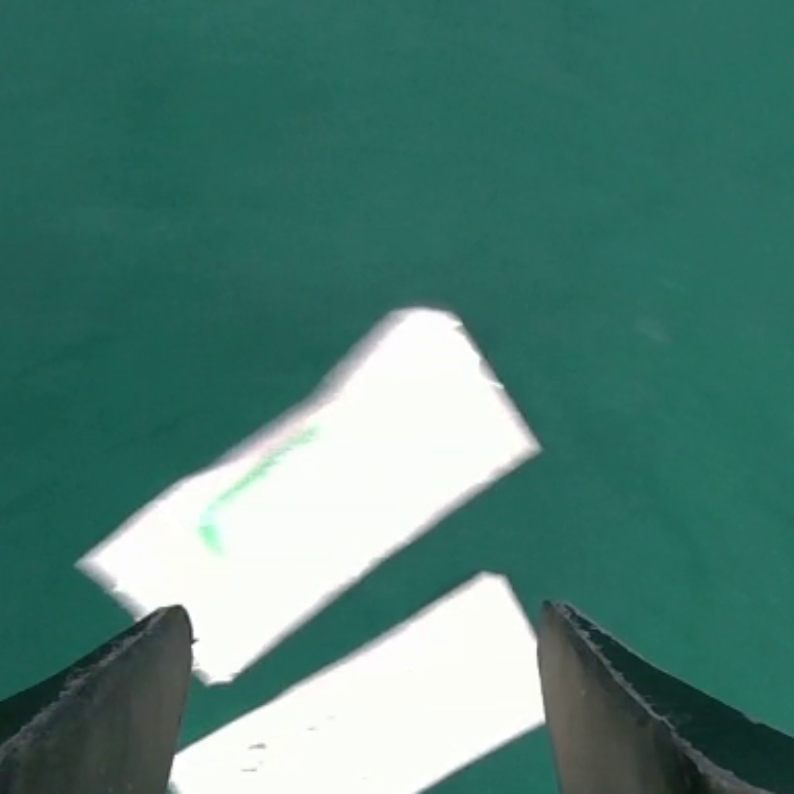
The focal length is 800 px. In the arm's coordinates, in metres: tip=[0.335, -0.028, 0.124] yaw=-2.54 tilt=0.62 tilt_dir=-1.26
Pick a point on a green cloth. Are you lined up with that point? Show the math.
Green cloth: at (70, 227)
Spot straight below the gripper: (309, 479)
Gap right in the picture ≈ -0.063 m
Gap up in the picture ≈ 0.074 m
Picture right, in the arm's axes = (cos(yaw), sin(yaw)) = (cos(-2.54), sin(-2.54)) = (-0.824, -0.566)
Picture up, in the arm's axes = (-sin(yaw), cos(yaw)) = (0.566, -0.824)
Move = gap right × picture right + gap up × picture up = -0.063 × (-0.824, -0.566) + 0.074 × (0.566, -0.824) = (0.094, -0.025) m
Target = tip + move = (0.335, -0.028) + (0.094, -0.025) = (0.429, -0.053) m
Distance to move = √(0.094² + (-0.025)²) = 0.097 m
Lined up (within 0.02 m)? 0.097 ≥ 0.02, so no
